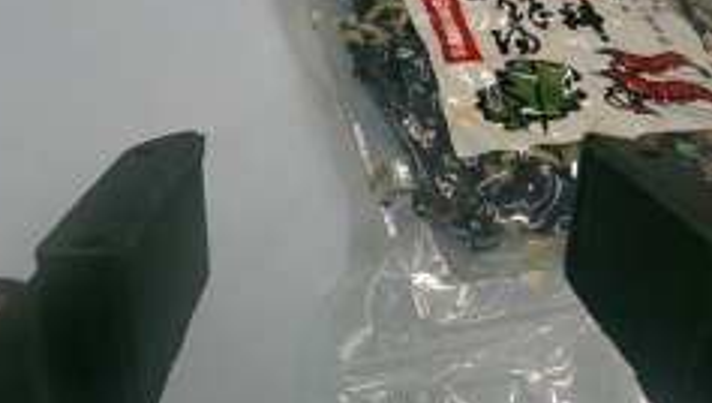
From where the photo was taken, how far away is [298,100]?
211 millimetres

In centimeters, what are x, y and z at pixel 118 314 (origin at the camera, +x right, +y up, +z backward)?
(-2.8, -1.3, -7.5)

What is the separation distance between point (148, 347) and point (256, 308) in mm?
84

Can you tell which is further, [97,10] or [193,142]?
[97,10]

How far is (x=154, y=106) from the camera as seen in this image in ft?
0.67

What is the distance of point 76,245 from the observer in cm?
7.5

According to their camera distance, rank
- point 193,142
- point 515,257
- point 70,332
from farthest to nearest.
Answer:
point 515,257, point 193,142, point 70,332

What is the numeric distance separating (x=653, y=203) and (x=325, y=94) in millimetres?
139

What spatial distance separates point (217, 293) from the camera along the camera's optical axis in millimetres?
167

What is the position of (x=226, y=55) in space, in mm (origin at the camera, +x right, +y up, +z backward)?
(-44, 50, -222)

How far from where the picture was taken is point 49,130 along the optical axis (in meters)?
0.20

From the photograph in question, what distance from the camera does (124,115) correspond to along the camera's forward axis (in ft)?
0.66

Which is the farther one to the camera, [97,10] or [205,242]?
[97,10]

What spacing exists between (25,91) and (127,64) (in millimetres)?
33

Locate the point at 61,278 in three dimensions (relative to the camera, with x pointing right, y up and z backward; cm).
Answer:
(-3.4, -0.9, -7.4)

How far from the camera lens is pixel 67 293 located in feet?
0.24

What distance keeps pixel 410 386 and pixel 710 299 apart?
90 mm

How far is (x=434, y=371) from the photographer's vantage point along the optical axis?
15.9 centimetres

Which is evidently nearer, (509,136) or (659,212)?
(659,212)

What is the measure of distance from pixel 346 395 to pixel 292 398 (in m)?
0.01

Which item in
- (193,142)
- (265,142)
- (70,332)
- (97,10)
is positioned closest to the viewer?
(70,332)

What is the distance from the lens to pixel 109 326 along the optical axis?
0.248 ft
